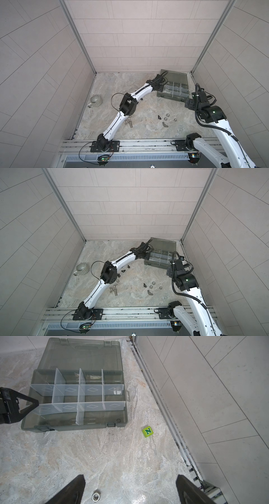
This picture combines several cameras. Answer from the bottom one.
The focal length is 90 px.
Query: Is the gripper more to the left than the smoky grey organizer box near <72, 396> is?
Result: no
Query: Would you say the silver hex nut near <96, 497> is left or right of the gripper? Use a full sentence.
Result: For alignment with the silver hex nut near <96, 497>, the direction of travel is left.
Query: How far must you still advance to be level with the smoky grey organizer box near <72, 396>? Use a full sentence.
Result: The forward distance from the fingertips along the approach axis to the smoky grey organizer box near <72, 396> is 30 centimetres.
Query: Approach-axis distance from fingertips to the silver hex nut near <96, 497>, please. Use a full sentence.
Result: Along the gripper's pointing direction, the silver hex nut near <96, 497> lies ahead of the fingertips by 10 centimetres.
